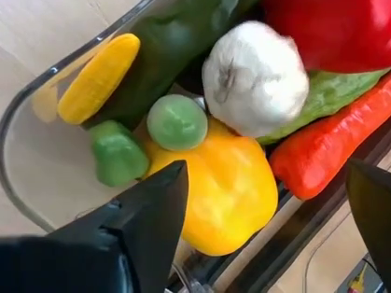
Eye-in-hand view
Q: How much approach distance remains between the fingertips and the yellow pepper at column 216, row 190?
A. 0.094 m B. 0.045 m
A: B. 0.045 m
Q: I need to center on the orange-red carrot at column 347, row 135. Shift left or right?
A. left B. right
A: B. right
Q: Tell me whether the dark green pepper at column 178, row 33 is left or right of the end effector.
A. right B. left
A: B. left
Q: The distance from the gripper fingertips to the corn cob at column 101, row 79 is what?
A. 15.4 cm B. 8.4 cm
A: B. 8.4 cm
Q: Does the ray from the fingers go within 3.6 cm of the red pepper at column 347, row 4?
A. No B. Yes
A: A. No
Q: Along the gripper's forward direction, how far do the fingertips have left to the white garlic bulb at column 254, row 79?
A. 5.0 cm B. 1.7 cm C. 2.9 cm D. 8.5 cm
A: C. 2.9 cm
